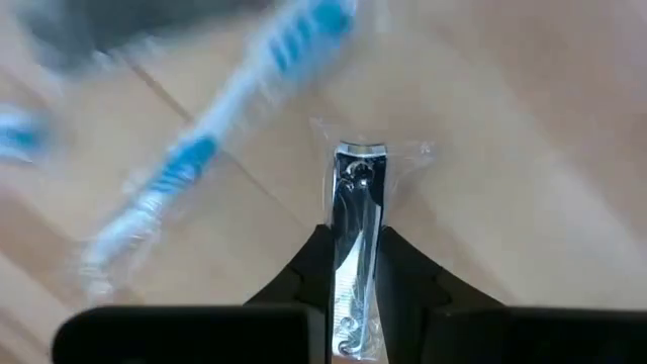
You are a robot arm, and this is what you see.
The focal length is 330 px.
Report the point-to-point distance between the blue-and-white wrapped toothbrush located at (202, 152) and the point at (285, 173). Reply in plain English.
The distance separating the blue-and-white wrapped toothbrush located at (202, 152) and the point at (285, 173) is roughly 0.035 m.

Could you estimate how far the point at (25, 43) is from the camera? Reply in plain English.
The point at (25, 43) sits 0.128 m from the camera.

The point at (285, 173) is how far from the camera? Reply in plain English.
Looking through the camera, the point at (285, 173) is about 0.129 m away.

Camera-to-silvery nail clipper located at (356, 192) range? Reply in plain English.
The image puts the silvery nail clipper located at (356, 192) at a depth of 0.099 m.

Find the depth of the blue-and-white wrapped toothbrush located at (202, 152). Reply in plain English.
Measured from the camera, the blue-and-white wrapped toothbrush located at (202, 152) is 0.131 m away.

